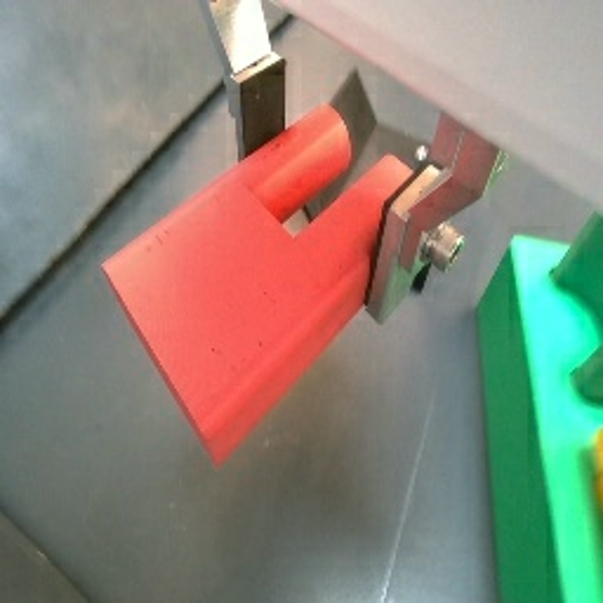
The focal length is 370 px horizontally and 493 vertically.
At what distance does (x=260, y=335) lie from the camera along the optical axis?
11.9 centimetres

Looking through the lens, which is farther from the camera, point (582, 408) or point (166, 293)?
point (582, 408)

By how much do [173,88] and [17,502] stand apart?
255mm

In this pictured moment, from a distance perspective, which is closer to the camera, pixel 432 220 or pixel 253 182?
pixel 432 220

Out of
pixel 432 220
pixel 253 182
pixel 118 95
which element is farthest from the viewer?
pixel 118 95

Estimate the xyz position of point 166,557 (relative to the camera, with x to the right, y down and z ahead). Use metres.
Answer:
(-0.062, 0.091, 0.176)

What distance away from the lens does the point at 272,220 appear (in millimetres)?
141

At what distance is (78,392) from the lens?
213 mm

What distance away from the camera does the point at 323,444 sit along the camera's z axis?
0.666 feet

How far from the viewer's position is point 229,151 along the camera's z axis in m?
0.317

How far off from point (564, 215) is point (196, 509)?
1.022 feet

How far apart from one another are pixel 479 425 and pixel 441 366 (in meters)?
0.032

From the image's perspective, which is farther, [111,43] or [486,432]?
[111,43]

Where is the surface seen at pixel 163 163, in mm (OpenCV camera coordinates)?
(-110, -88, 308)

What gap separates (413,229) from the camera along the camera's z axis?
0.116 m

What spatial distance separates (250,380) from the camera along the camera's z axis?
11.3cm

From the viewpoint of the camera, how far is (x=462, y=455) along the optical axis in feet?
0.659

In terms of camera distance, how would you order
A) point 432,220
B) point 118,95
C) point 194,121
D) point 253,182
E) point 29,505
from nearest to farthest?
point 432,220 → point 253,182 → point 29,505 → point 118,95 → point 194,121

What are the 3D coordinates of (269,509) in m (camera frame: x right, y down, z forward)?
(-0.013, 0.079, 0.187)

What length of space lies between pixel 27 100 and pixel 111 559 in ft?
0.747

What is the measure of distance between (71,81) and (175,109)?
7.8cm

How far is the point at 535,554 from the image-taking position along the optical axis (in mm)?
148

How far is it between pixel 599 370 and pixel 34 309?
1.020ft
